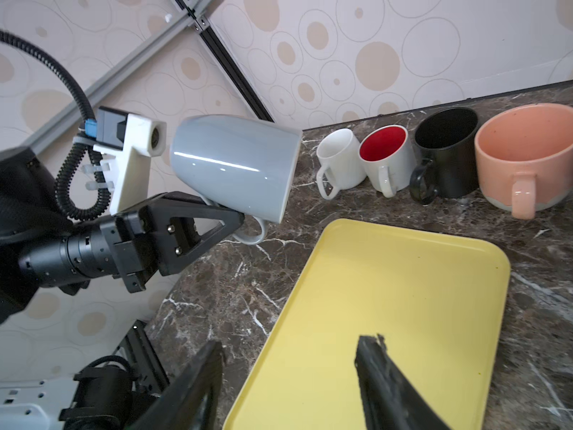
Answer down or up: on screen, which way is the yellow tray at (413, 285) from the white mug at (391, 180)? Answer: Down
On the screen, to get to the yellow tray at (413, 285), which vertical direction does the black mug at (444, 175) need to take? Answer: Down
If the robot moves its gripper to the right, does the gripper move toward the yellow tray at (413, 285)? True or false? Answer: True
If the gripper travels 10 centimeters the way it's pointing, do its fingertips pass the point level with the black mug at (444, 175)? True or false? Answer: False
